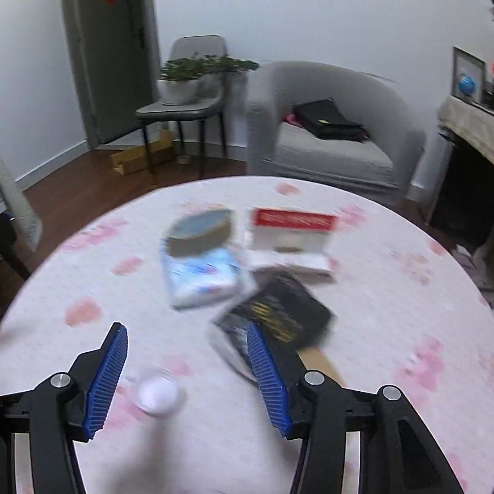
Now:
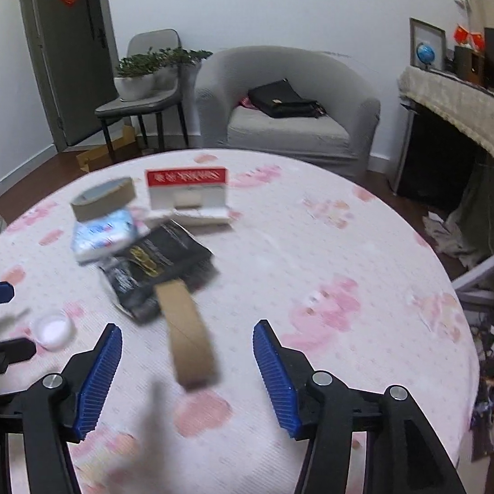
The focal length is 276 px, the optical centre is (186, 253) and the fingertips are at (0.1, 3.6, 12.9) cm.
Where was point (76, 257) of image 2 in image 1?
[173, 300]
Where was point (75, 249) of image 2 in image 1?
[173, 291]
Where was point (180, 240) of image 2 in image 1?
[299, 296]
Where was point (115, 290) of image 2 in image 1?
[239, 353]
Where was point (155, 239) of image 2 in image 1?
[278, 295]
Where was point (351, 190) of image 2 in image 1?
[426, 242]
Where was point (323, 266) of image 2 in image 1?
[415, 326]
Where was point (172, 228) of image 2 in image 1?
[289, 281]
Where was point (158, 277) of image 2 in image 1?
[291, 342]
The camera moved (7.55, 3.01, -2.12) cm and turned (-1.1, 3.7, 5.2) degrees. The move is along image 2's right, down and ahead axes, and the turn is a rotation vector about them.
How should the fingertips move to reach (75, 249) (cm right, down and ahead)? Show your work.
Match in image 1: (173, 291)
Lens distortion: too large to triangulate
Depth by eye ≈ 22.6 cm
Right of the camera ≈ -9.6 cm
Down from the camera ≈ -0.4 cm
Offset = (right, down, depth) − fingertips = (-9.6, -0.4, 22.6) − (0.1, 3.6, 12.9) = (-9.7, -4.0, 9.7) cm
Between the fingers? no
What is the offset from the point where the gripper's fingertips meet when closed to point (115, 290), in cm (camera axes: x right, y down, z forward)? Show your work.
Match in image 1: (239, 353)
Lens distortion: small
Corrected for the turn = (239, 353) rotated by (1.1, -3.7, -5.2) degrees = (229, 342)
Shift in x = 229 − 115 = 114 px
Pixels from centre = 229 − 186 = 43 px
Depth = (focal length × move right − pixels from centre × move ahead) / shift = (276 × 7.55 − 43 × (-2.12)) / 114 = (2083.8 − (-91.16)) / 114 = 2174.96 / 114 = 19.1 cm
Right of the camera ≈ -5.1 cm
Down from the camera ≈ 2.6 cm
Offset = (right, down, depth) − fingertips = (-5.1, 2.6, 19.1) − (0.1, 3.6, 12.9) = (-5.2, -1.0, 6.2) cm
Between the fingers? no
